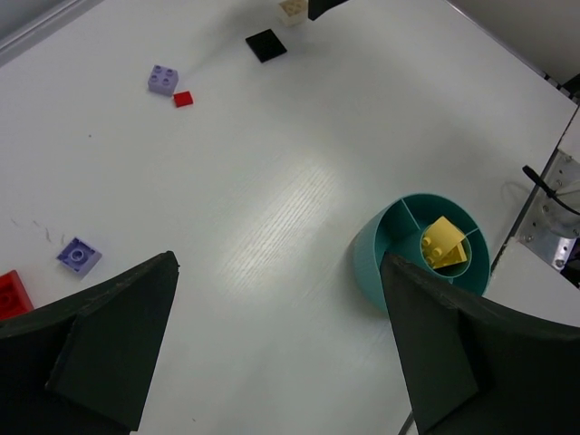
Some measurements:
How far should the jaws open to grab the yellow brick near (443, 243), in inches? Approximately 1.8 inches.
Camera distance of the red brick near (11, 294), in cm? Approximately 37.9 centimetres.
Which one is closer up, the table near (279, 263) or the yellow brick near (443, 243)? The yellow brick.
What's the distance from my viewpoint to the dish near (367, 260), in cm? Approximately 40.6 centimetres.
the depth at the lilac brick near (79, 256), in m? Approximately 0.407 metres.
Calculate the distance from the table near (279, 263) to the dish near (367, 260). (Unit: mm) Approximately 118 millimetres.
